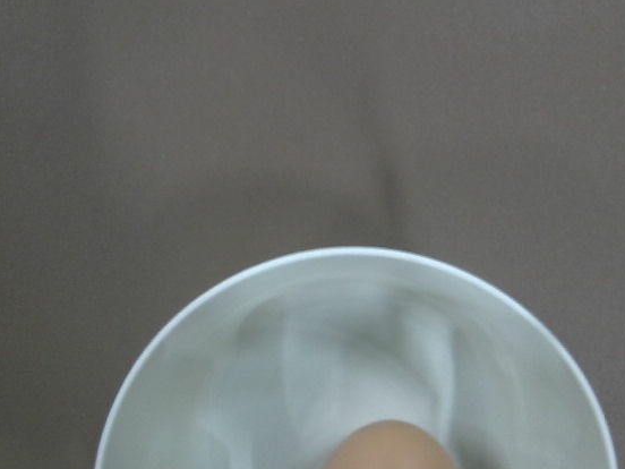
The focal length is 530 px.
Please report the distance between the lens and the round white bowl seen at (186, 334). 6.0 inches
Estimate the real-world distance between the round white bowl seen at (186, 334) and the spot at pixel (155, 354). 0.4 inches
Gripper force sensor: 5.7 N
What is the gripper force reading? 5.7 N
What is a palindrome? A palindrome is a word or phrase that reads the same forwards and backwards, such as "level".
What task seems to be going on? The robot seems to be picking up a rounded brown object from a container or placing it there.
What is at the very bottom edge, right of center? It is a smooth, rounded, light brown object that looks like an egg.
Give the depth of the spot at pixel (251, 195) relative to the camera. 6.5 inches
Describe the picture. A slightly blurry view from above shows a white bowl holding a light brown, egg-like object on a plain dark grey-brown surface.
